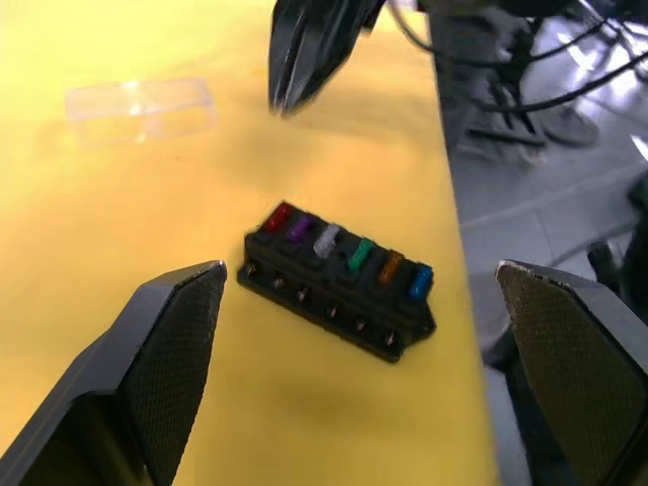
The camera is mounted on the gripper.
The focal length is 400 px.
closer one? the spot at (538, 372) / the spot at (403, 299)
Tell me briefly.
Answer:
The spot at (538, 372) is closest.
What distance is the spot at (289, 200) from the camera at? Use cm. Tell me briefly.
Answer:
26.6 centimetres or so.
camera to the spot at (292, 222) longer than camera to the spot at (522, 336)? Answer yes or no.
Answer:
yes
Say the depth of the spot at (272, 249). Use cm. Tell me briefly.
Answer:
The depth is 19.6 centimetres.
